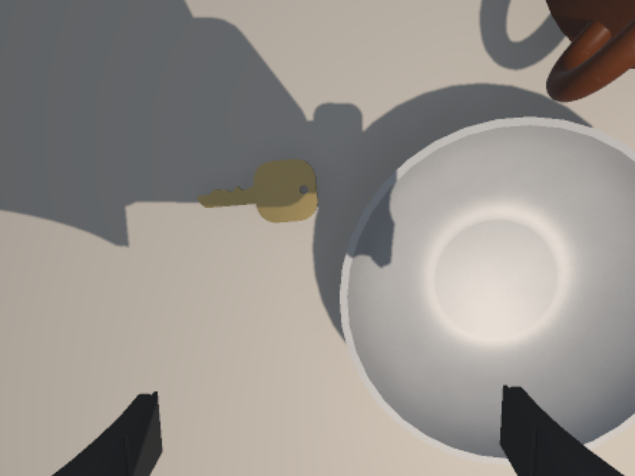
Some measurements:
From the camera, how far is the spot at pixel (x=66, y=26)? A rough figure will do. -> Depth: 239 mm.
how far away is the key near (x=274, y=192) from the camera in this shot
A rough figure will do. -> Close to 239 mm.
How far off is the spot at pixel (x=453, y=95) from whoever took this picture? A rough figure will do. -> 229 mm, roughly.
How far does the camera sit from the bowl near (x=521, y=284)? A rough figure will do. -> The bowl near (x=521, y=284) sits about 235 mm away.
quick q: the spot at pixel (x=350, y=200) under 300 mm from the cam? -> Yes.
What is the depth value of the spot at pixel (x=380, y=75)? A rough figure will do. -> Estimated at 231 mm.
